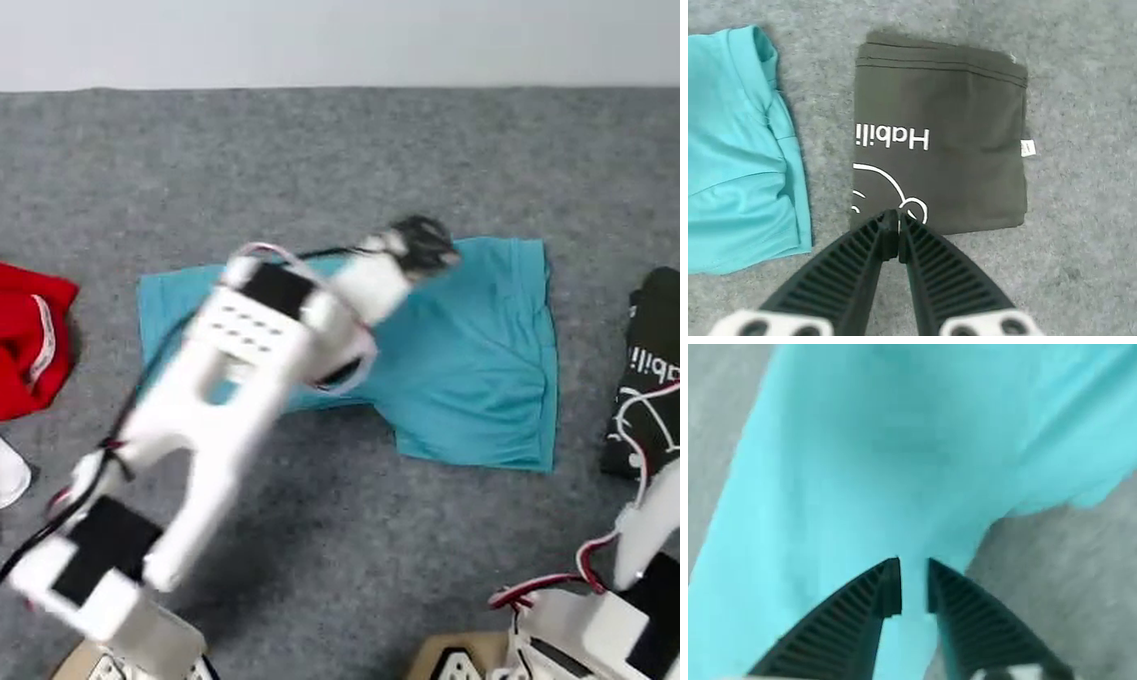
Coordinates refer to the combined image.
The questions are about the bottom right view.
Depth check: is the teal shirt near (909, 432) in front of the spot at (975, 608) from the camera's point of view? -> no
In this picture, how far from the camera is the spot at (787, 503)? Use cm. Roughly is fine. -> approximately 21 centimeters
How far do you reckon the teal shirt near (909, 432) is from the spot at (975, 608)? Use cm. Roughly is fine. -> approximately 11 centimeters
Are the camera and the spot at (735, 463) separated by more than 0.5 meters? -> no
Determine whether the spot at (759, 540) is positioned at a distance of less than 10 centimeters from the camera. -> no
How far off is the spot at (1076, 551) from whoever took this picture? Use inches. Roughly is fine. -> approximately 7 inches
